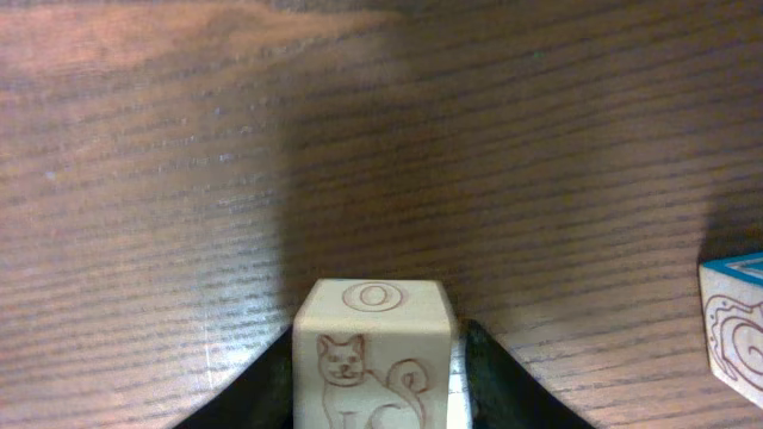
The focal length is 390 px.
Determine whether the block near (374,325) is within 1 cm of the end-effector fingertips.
No

